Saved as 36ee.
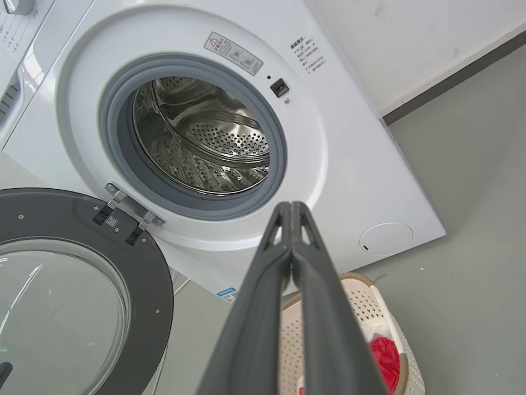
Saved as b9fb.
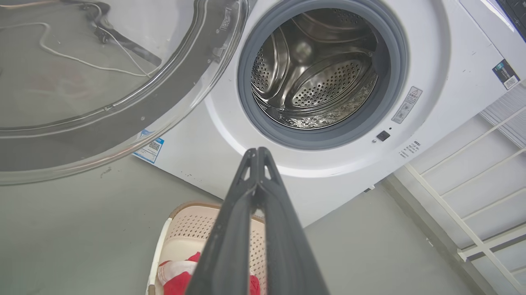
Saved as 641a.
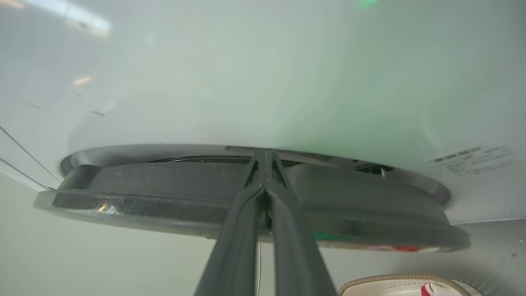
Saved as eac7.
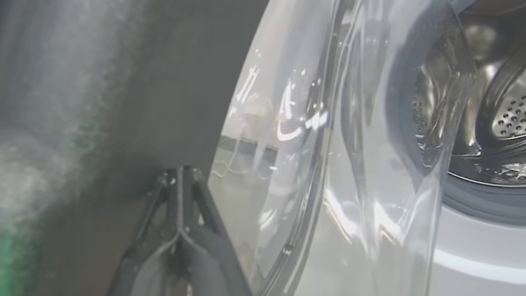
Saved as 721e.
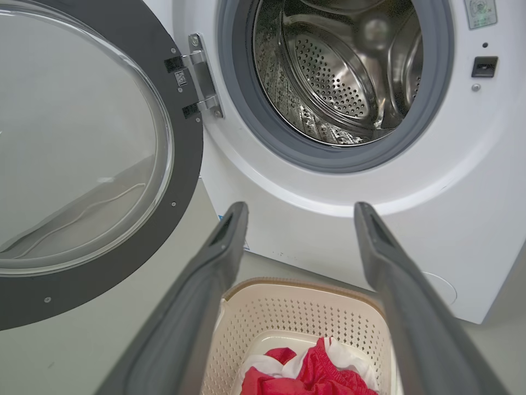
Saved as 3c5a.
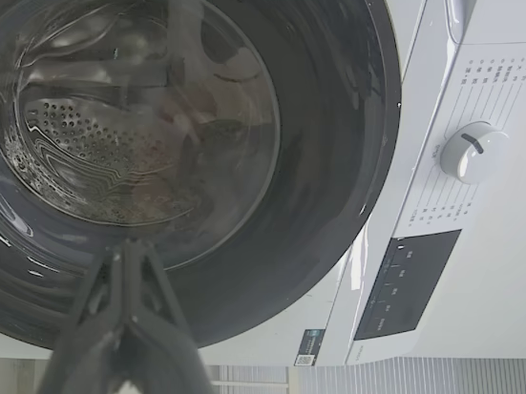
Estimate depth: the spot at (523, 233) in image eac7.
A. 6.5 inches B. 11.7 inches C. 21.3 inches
C
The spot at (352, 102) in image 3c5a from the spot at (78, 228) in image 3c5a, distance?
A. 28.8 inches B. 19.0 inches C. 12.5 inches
C
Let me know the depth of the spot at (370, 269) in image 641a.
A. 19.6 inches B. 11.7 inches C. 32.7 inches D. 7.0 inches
A
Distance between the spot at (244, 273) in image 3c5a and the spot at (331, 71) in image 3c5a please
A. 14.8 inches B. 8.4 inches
B
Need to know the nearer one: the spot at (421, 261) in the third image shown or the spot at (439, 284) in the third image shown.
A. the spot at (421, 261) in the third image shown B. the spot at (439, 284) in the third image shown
B
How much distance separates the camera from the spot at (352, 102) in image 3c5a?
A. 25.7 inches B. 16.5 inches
B
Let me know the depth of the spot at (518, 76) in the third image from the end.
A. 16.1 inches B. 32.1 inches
B
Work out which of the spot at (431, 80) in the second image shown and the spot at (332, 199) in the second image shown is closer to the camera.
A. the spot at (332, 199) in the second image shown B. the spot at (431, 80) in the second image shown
B
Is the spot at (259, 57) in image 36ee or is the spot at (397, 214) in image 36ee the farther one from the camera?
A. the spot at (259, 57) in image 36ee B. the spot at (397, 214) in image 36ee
B
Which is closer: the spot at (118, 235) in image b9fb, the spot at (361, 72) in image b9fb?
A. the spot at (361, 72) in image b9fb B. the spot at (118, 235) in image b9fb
B
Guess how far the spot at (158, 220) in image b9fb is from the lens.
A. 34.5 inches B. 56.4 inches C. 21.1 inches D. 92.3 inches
C
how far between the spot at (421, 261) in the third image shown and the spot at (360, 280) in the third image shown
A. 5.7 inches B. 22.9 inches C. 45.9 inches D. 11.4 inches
A
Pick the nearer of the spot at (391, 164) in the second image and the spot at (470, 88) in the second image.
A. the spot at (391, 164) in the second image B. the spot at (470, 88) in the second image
B
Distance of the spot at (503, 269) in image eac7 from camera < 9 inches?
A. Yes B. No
B
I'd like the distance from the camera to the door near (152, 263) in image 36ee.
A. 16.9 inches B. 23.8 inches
B
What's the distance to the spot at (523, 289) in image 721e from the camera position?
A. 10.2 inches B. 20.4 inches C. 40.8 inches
B
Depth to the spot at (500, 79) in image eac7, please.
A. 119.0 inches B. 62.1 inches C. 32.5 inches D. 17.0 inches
C
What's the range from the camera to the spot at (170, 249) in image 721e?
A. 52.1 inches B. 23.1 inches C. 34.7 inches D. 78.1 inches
C
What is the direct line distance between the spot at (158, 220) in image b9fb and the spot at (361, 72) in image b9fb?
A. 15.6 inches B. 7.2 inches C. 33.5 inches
C
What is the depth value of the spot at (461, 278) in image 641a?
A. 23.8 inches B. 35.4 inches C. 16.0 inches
C
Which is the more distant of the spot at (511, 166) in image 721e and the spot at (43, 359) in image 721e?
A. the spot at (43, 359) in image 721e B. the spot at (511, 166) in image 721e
A
